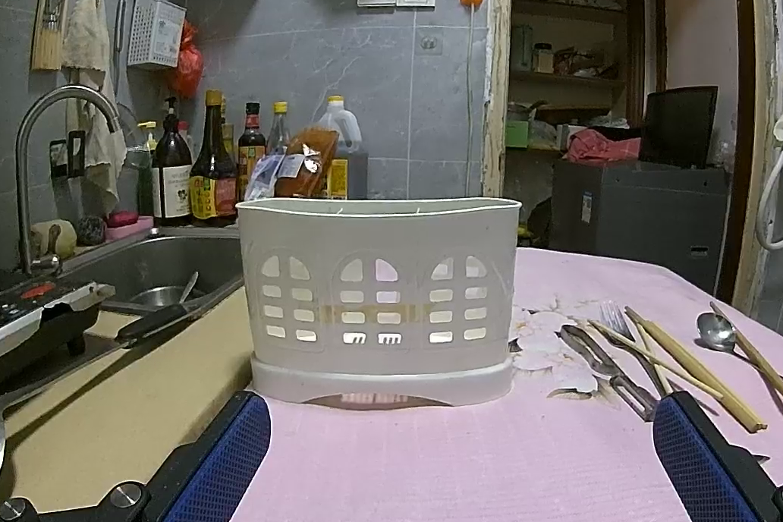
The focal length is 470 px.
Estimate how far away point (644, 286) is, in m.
0.57
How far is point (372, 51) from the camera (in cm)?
92.8
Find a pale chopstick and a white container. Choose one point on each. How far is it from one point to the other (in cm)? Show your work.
Pale chopstick: pixel (730, 400), depth ~ 29.1 cm
White container: pixel (368, 297), depth ~ 27.9 cm
Difference across the image ~ 26.8 cm
Depth difference = 29.1 - 27.9 = 1.2 cm
Total distance = sqrt(difference across the image**2 + depth difference**2) = sqrt(26.8**2 + 1.2**2) = 26.8 cm
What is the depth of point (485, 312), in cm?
29.9
